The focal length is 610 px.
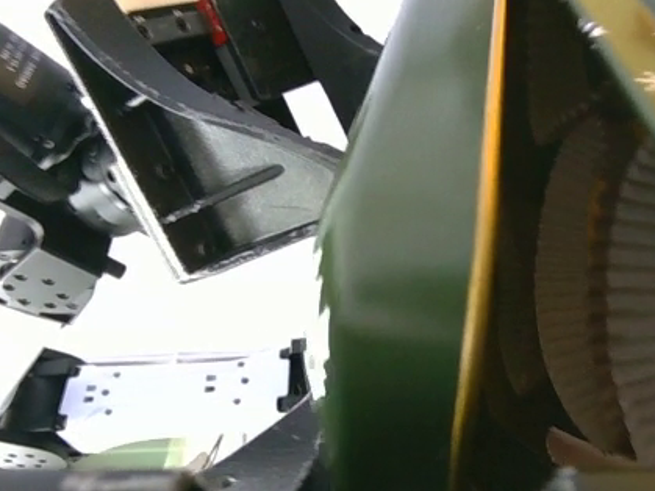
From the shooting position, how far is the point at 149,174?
0.718 ft

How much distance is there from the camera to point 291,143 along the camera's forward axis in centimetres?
19.6

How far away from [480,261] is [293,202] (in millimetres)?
133

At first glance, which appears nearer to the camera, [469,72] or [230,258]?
[469,72]

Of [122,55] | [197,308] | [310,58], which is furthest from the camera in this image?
[197,308]

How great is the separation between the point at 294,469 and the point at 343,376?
0.014 m

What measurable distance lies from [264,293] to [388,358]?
2.563 feet

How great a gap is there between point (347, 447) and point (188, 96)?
0.500 ft

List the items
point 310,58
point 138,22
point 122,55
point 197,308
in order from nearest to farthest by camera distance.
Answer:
point 122,55
point 138,22
point 310,58
point 197,308

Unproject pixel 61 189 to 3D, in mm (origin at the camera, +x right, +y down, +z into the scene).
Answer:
(-126, -26, 309)

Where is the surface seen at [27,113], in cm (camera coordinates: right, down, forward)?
(-12.8, -5.6, 28.2)

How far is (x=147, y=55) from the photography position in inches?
8.40

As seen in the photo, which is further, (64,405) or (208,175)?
(64,405)

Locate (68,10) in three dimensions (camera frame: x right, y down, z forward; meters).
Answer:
(-0.080, -0.073, 0.204)

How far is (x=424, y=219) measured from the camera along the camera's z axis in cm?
8.1

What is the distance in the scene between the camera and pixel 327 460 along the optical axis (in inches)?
3.37

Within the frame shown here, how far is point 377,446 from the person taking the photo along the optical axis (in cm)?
8.1

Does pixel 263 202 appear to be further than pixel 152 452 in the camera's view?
No

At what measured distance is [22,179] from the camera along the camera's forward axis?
29.5 cm

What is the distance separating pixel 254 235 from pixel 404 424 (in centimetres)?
14.8

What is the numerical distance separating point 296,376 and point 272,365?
0.071 feet

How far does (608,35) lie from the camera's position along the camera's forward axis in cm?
8.4

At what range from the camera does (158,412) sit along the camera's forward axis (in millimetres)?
516
